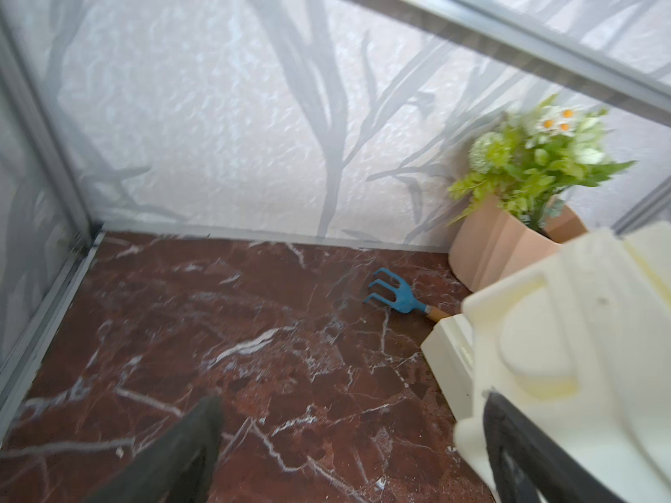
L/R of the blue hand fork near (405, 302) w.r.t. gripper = right
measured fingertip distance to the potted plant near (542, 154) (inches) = 17.0
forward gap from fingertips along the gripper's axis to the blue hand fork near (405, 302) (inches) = 13.4
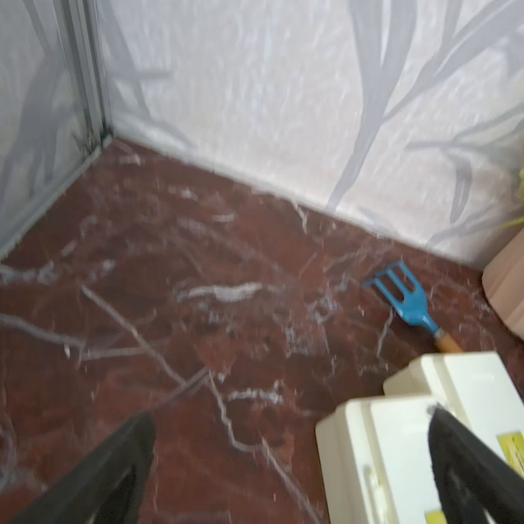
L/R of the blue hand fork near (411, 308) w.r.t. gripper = right
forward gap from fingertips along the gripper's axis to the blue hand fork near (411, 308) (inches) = 10.5
